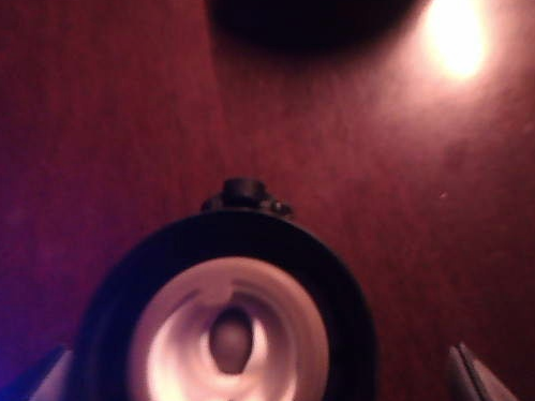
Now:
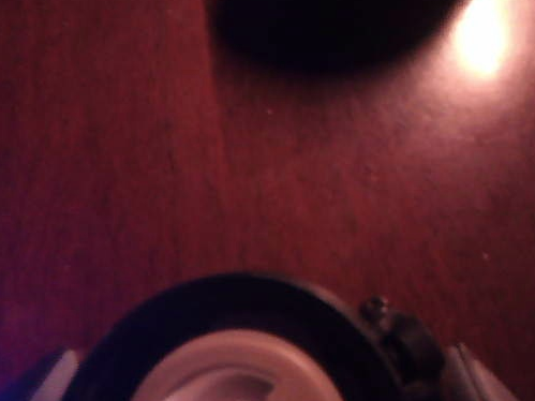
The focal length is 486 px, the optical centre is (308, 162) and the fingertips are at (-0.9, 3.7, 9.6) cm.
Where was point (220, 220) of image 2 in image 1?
[220, 171]
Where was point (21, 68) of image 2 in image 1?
[47, 52]
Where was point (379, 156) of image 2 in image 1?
[354, 118]
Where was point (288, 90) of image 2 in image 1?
[277, 66]
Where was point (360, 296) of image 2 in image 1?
[339, 229]
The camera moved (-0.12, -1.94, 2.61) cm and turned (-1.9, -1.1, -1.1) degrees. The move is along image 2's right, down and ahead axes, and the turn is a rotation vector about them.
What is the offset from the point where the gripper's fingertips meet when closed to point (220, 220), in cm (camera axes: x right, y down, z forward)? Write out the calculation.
In image 1: (220, 171)
Lens distortion: small
Without the rotation = (220, 171) rotated by (1.9, 1.1, 1.1) degrees = (230, 153)
Parallax in y = 153 - 220 = -67 px
Pixels from centre = 153 - 162 = -9 px
Depth = (focal length * move down - pixels from centre * move ahead) / parallax = (486 * (-1.94) - (-9) * 2.61) / (-67) = (-942.84 - (-23.49)) / (-67) = -919.35 / (-67) = 13.7 cm
Right of the camera = (x - centre x) * depth / focal length = (220 - 308) * 13.7 / 486 = -2.5 cm
Down from the camera = (y - centre y) * depth / focal length = (220 - 162) * 13.7 / 486 = 1.6 cm
Offset = (right, down, depth) - fingertips = (-2.5, 1.6, 13.7) - (-0.9, 3.7, 9.6) = (-1.6, -2.1, 4.1) cm
Between the fingers? no
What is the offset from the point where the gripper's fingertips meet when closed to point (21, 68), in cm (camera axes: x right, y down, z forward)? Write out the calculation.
In image 1: (47, 52)
Lens distortion: small
Without the rotation = (47, 52) rotated by (1.9, 1.1, 1.1) degrees = (59, 31)
Parallax in x = 59 - 21 = 38 px
Pixels from centre = 59 - 308 = -249 px
Depth = (focal length * move right - pixels from centre * move ahead) / parallax = (486 * (-0.12) - (-249) * 2.61) / 38 = (-58.32 - (-649.89)) / 38 = 591.57 / 38 = 15.6 cm
Right of the camera = (x - centre x) * depth / focal length = (21 - 308) * 15.6 / 486 = -9.2 cm
Down from the camera = (y - centre y) * depth / focal length = (68 - 162) * 15.6 / 486 = -3.0 cm
Offset = (right, down, depth) - fingertips = (-9.2, -3.0, 15.6) - (-0.9, 3.7, 9.6) = (-8.3, -6.7, 6.0) cm
Between the fingers? no
